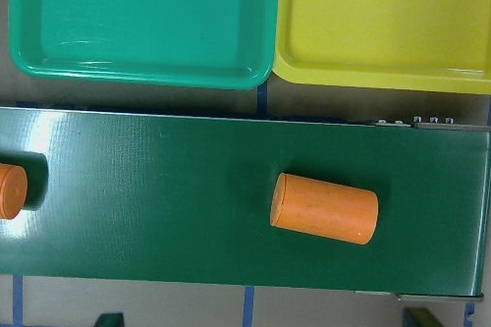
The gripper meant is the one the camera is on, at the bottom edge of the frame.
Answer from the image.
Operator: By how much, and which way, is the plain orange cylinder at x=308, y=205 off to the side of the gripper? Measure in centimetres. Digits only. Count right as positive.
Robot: 5.6
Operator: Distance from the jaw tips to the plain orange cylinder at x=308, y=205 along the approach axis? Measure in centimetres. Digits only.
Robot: 22.3
